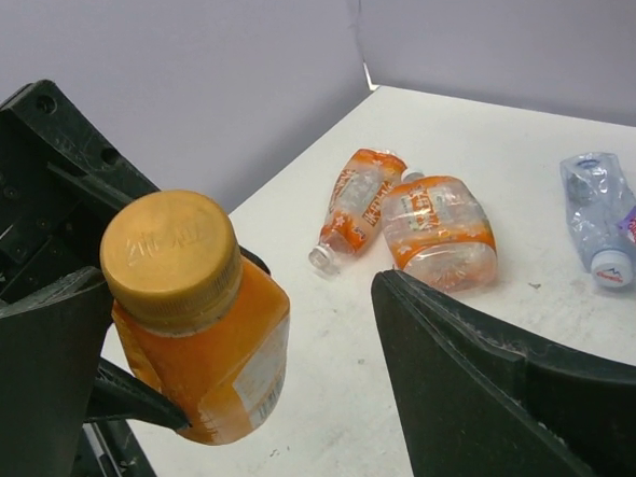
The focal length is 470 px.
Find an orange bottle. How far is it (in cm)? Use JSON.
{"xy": [437, 230], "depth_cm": 50.5}
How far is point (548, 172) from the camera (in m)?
0.58
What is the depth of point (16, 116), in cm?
17.9
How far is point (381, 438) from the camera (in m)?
0.44
